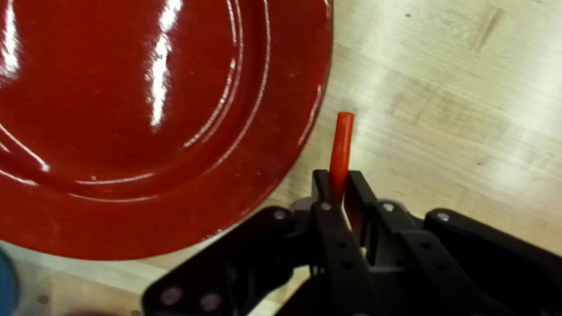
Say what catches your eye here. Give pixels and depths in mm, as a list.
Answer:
- red plate (197, 96): 193 mm

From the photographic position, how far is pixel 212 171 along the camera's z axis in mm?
196

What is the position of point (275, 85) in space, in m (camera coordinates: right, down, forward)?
(-0.004, -0.041, 0.178)

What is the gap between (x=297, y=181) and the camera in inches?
8.47

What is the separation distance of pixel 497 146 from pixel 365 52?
0.357 feet

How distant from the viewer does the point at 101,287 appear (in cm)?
23.7

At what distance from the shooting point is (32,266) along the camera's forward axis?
0.753ft

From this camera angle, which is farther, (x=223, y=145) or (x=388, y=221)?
(x=223, y=145)

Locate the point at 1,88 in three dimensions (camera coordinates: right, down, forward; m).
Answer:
(-0.163, -0.041, 0.187)

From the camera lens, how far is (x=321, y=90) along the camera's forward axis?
0.173 metres

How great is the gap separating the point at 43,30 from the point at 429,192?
10.02 inches

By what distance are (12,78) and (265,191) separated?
15.9 cm

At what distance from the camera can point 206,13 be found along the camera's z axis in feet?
0.589

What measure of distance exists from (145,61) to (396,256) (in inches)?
6.57

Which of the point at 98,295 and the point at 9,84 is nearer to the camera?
the point at 9,84

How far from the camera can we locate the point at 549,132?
0.689 ft

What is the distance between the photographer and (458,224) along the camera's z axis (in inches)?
4.48

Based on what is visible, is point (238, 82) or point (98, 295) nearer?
point (238, 82)
